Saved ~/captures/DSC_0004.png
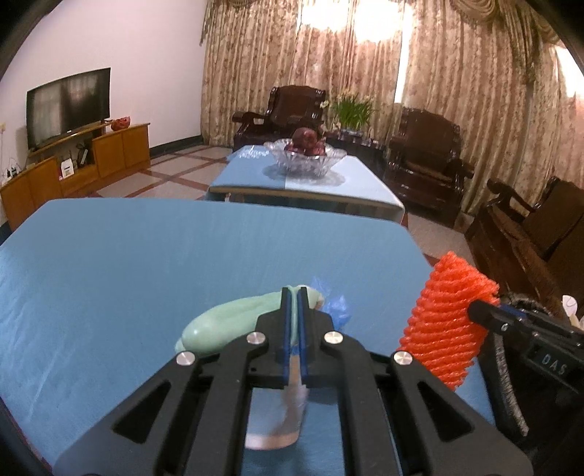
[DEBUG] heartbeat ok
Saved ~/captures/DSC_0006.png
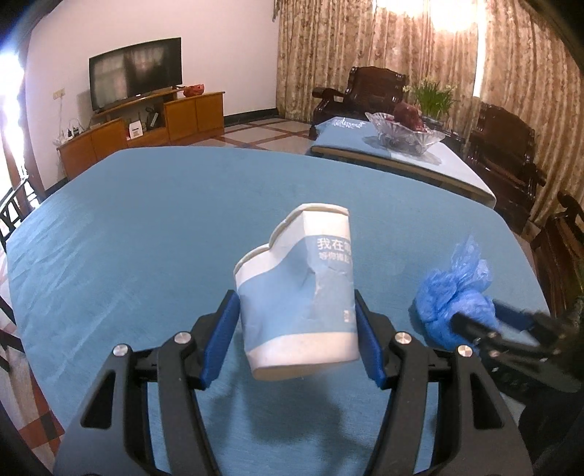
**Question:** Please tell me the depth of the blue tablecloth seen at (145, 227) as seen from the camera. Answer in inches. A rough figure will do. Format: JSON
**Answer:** {"answer_in": 11}

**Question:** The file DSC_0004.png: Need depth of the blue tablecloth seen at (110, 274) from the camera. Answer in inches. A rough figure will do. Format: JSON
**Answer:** {"answer_in": 11}

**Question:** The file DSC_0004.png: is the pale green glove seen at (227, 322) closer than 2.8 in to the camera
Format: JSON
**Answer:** {"answer": false}

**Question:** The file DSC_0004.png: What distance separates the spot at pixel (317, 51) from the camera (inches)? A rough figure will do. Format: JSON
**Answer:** {"answer_in": 81}

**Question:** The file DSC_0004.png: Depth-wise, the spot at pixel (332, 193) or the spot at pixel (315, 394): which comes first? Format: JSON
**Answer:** {"answer": "spot at pixel (315, 394)"}

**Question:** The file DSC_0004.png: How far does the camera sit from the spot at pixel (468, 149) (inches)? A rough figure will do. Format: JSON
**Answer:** {"answer_in": 73}

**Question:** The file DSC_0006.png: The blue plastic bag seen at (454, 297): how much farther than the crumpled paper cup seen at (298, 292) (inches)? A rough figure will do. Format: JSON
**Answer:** {"answer_in": 3}

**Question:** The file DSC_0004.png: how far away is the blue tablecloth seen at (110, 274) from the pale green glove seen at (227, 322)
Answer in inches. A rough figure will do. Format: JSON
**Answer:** {"answer_in": 13}

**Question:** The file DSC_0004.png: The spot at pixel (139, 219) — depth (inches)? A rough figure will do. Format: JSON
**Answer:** {"answer_in": 16}

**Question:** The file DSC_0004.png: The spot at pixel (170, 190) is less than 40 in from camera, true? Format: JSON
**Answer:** {"answer": false}

